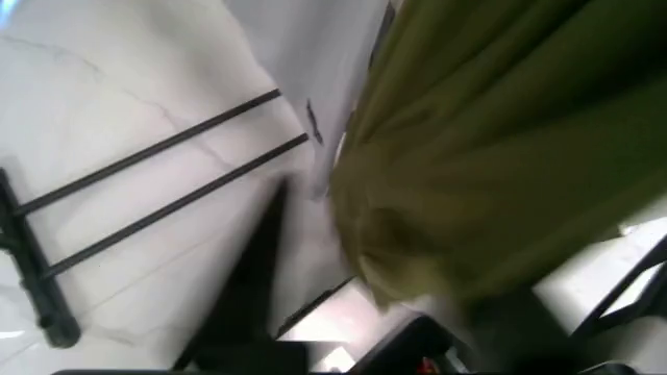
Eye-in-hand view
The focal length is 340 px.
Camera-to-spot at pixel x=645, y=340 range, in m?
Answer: ~0.251 m.
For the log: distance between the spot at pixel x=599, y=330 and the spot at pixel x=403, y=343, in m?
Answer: ~0.234 m.
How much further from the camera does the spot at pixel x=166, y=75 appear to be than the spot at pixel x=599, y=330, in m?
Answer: ~0.560 m.
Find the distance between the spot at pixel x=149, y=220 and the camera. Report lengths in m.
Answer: ~0.703 m.
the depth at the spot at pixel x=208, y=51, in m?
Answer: ~0.886 m.
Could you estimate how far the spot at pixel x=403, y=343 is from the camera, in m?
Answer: ~0.454 m.
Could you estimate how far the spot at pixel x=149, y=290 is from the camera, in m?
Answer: ~0.658 m.
